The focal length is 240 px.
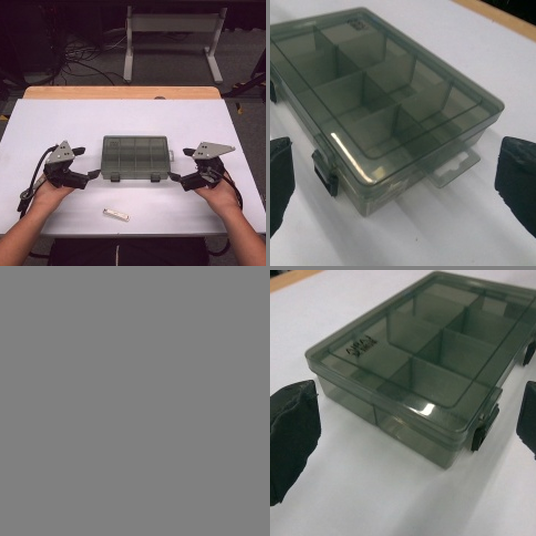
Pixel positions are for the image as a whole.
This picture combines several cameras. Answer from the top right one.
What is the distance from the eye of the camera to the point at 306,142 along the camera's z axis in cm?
20.0

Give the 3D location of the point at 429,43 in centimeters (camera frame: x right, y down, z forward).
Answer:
(3.4, -12.1, 33.3)

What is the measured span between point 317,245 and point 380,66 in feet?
0.509

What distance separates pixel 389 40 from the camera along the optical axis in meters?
0.262

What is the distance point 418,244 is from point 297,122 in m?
0.145

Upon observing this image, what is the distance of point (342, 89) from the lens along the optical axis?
202mm

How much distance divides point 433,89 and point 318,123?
0.325 feet

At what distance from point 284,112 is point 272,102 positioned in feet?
0.062

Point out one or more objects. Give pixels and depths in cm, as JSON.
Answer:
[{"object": "box", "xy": [371, 93], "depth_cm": 21.5}]

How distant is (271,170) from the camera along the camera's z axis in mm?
71

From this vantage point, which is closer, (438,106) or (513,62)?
(438,106)

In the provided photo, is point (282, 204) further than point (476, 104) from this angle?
No

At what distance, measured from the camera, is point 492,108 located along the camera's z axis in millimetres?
194

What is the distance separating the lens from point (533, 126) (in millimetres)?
256

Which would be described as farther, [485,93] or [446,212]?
[485,93]

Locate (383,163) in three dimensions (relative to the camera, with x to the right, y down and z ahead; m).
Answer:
(-0.012, 0.018, 0.139)

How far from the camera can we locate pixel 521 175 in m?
0.086

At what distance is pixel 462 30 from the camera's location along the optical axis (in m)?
0.371
